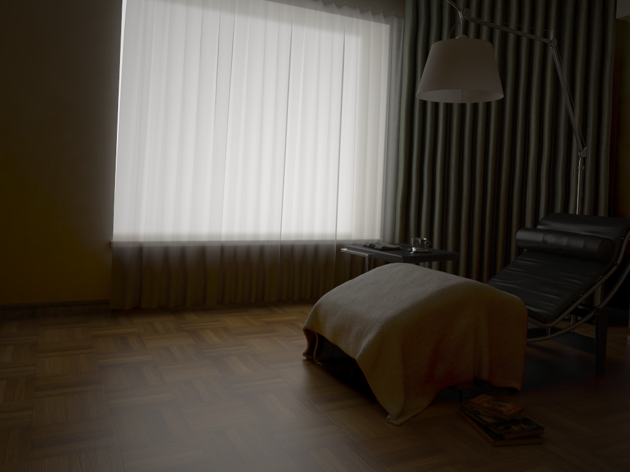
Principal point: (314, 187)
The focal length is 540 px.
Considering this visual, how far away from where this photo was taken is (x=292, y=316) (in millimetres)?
3694

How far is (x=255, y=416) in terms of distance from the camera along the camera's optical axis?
2118 mm

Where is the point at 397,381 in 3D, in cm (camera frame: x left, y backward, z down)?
(-33, -219, 78)

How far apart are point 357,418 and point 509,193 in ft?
8.51

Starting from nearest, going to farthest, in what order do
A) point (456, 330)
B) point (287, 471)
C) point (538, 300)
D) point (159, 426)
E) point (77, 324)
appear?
1. point (287, 471)
2. point (159, 426)
3. point (456, 330)
4. point (538, 300)
5. point (77, 324)

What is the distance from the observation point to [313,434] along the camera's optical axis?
6.55 feet

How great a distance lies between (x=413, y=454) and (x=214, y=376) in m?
1.04

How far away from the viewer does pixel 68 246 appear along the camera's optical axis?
3454 mm

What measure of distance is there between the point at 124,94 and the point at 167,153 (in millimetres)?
460

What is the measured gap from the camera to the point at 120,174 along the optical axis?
11.5 ft

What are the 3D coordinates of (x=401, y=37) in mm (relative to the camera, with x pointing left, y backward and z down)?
(-699, -4393, -1209)

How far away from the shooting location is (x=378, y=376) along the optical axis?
2.21 m

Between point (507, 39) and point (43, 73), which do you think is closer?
point (43, 73)

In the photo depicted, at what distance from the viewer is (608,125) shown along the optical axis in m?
3.86

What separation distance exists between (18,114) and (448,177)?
302 centimetres

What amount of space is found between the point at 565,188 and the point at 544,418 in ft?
7.12

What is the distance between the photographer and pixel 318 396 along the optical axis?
2.35 meters

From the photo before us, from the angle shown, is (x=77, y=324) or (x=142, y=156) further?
(x=142, y=156)

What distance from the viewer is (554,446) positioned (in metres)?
1.98

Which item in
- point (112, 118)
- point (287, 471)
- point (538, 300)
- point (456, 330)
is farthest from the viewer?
point (112, 118)

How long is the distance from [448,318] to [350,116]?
7.29 ft

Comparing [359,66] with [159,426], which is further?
[359,66]

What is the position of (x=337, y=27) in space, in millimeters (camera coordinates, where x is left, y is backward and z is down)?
(-173, -4182, -1231)
